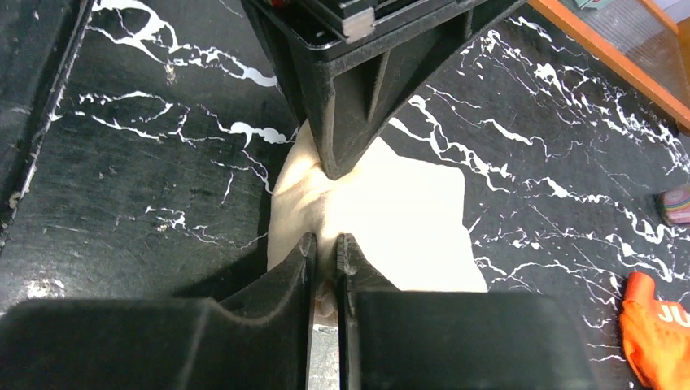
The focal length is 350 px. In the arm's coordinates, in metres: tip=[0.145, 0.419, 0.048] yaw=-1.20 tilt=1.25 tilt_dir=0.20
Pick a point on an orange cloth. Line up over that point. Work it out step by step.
Orange cloth: at (655, 320)
Going straight down, the gripper lands at: (297, 253)
Gap right in the image: about 0.331 m
Gap up in the image: about -0.035 m
Image right, in the arm's axes = (cos(yaw), sin(yaw)) = (cos(-1.20), sin(-1.20)) = (0.362, -0.932)
Image up, in the arm's axes = (-sin(yaw), cos(yaw)) = (0.932, 0.362)
Move = gap right * image right + gap up * image up = 0.331 * (0.362, -0.932) + (-0.035) * (0.932, 0.362) = (0.087, -0.321) m
Target = tip + move = (0.145, 0.419) + (0.087, -0.321) = (0.232, 0.098) m
Length of the move = sqrt(0.087^2 + (-0.321)^2) = 0.333 m
Lined up already (within 0.02 m)? 0.333 >= 0.02, so no
